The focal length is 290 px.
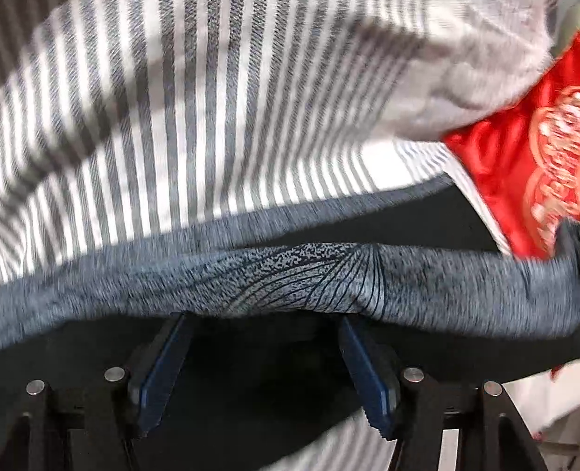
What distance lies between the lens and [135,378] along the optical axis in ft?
0.206

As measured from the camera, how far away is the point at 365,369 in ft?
0.268

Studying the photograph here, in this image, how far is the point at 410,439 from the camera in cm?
4.7

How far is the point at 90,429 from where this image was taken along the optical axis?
40 mm

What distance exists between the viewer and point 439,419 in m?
0.052
